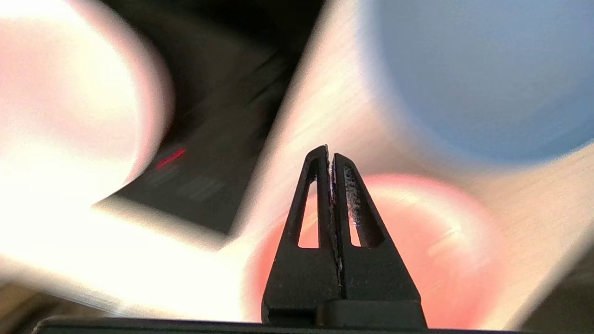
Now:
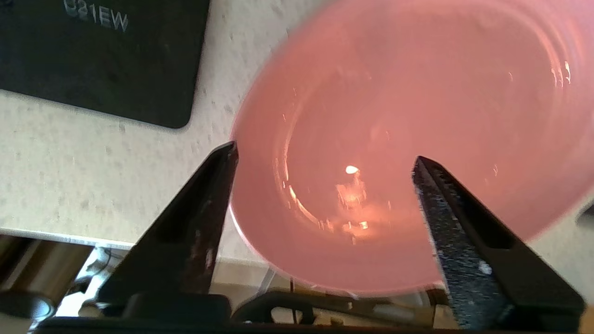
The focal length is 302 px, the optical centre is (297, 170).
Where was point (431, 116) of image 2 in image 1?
hidden
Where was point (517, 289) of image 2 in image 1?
on the gripper
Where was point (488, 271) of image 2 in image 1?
on the gripper
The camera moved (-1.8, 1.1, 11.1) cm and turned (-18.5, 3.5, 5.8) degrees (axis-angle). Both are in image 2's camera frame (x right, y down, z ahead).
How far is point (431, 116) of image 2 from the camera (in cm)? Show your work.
Match in image 1: hidden, so can't triangulate
Depth by eye ~ 15.9 cm
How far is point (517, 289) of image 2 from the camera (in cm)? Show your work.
Match in image 1: it moves with the camera, so can't triangulate
Depth by eye ~ 6.5 cm
